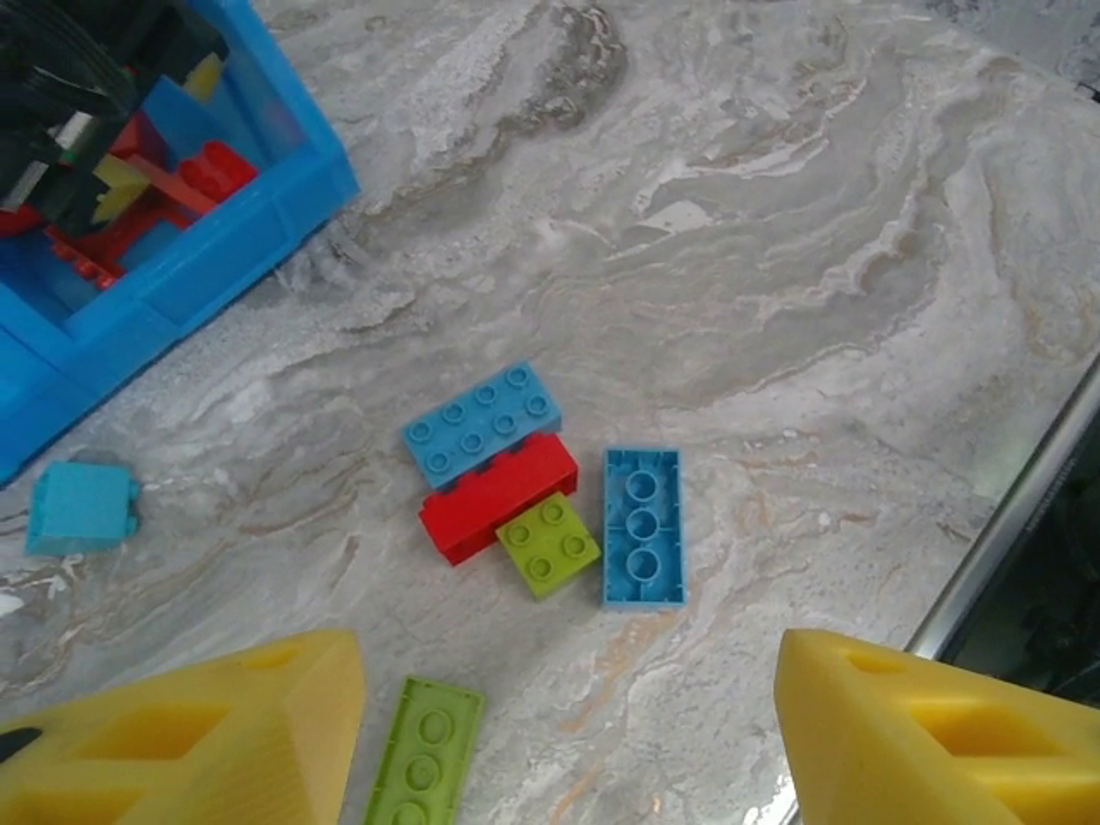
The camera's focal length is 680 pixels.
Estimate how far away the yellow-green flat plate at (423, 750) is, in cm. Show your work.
Real size ~ 3.2 cm
Edges: (386, 748), (468, 770)
Size in the image = sqrt((468 - 386)**2 + (770 - 748)**2) = 85 px
Depth = focal length * real size / size in the image = 680 * 3.2 / 85 = 25.6 cm
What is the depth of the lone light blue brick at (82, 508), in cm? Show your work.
Real size ~ 3.9 cm
Edges: (82, 461), (82, 552)
Size in the image = 552 - 461 = 91 px
Depth = focal length * real size / size in the image = 680 * 3.9 / 91 = 29.1 cm
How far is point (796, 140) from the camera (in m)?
0.38
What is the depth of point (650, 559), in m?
0.27
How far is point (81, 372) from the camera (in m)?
0.28
